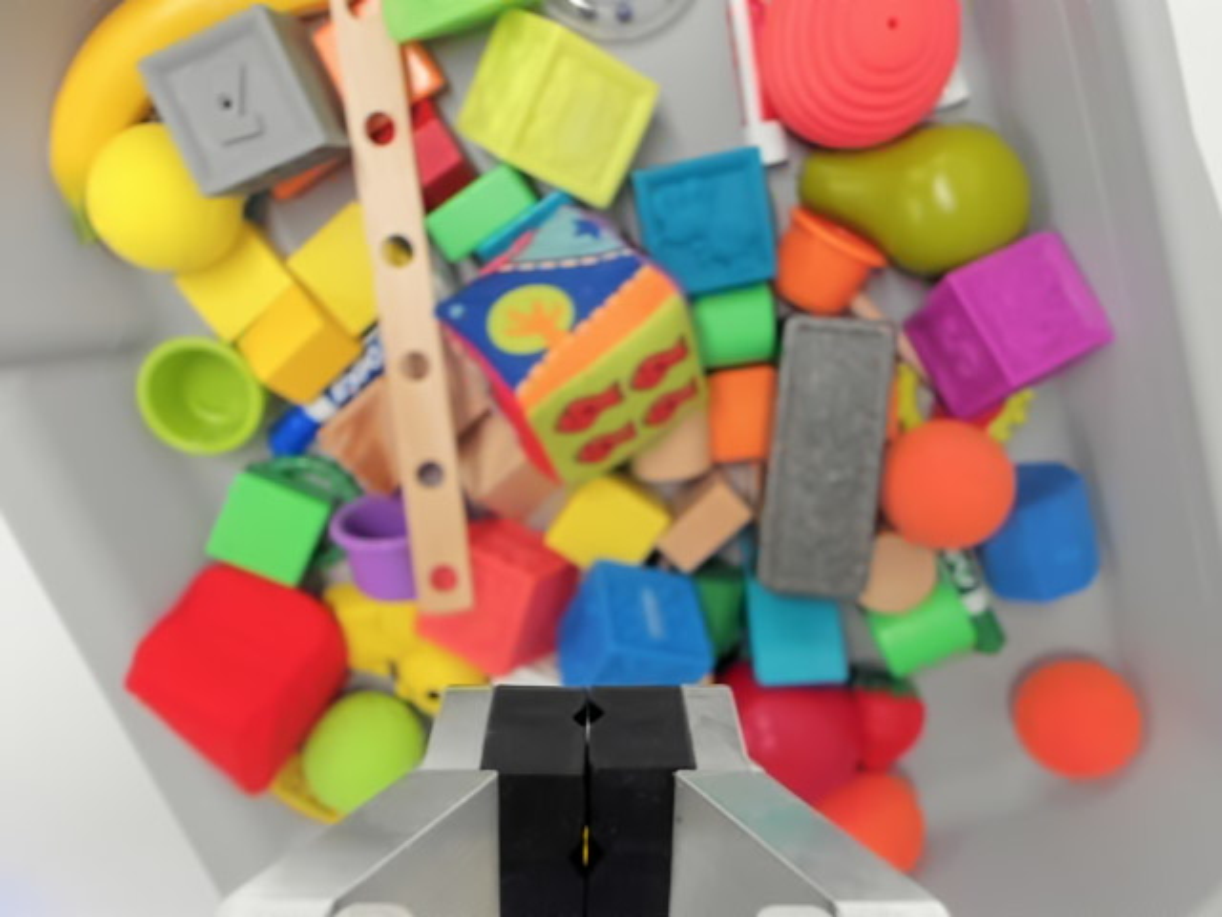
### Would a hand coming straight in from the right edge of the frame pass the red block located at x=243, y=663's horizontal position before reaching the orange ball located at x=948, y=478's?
No

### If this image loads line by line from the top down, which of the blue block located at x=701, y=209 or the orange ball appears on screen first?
The blue block

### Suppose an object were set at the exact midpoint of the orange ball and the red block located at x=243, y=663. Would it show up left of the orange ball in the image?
Yes

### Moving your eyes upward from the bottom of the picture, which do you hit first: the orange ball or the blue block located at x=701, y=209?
The orange ball

